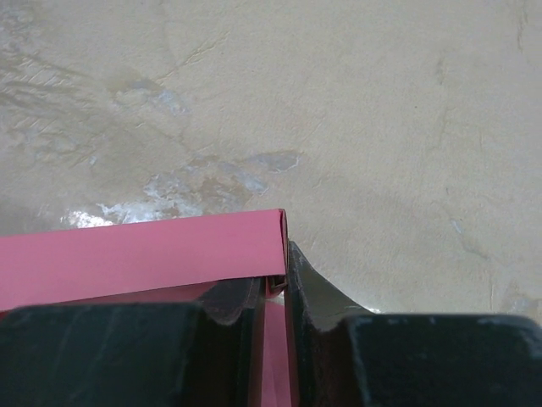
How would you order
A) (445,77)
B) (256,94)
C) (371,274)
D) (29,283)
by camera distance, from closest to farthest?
(29,283)
(371,274)
(256,94)
(445,77)

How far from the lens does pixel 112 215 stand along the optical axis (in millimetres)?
182

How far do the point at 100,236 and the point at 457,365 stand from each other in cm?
10.0

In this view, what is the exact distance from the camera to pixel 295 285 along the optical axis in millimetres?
93

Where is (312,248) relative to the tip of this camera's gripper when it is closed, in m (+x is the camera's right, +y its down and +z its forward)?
(0.021, 0.005, 0.040)

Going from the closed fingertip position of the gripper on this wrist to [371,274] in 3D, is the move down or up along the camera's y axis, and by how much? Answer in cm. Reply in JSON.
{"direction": "down", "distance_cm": 1.9}

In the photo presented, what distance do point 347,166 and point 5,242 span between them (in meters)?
0.170

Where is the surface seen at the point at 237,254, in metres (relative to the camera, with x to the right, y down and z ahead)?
(-0.012, 0.014, 0.102)

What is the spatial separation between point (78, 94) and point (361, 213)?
7.36 inches

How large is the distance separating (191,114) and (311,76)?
8.4cm

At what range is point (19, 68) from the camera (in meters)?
0.203

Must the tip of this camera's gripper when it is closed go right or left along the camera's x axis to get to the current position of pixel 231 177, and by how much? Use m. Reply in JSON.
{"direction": "left", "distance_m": 0.026}

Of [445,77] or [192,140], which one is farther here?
[445,77]

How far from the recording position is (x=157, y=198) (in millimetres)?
188

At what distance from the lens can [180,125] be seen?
204mm

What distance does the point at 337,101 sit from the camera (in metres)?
0.222

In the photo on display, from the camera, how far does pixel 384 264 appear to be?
0.191m

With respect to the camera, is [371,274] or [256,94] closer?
[371,274]

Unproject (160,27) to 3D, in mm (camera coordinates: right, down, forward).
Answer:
(-80, -123, 224)

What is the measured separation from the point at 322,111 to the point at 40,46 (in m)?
0.185

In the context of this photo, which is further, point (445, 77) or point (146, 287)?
point (445, 77)

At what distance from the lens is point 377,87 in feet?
0.751

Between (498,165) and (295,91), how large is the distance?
0.144m

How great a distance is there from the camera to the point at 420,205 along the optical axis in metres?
0.205

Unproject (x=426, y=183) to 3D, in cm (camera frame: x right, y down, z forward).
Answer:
(9.4, -1.6, 21.1)

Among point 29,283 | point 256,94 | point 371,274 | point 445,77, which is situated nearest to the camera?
point 29,283

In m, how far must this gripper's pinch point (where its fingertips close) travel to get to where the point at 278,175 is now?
0.064
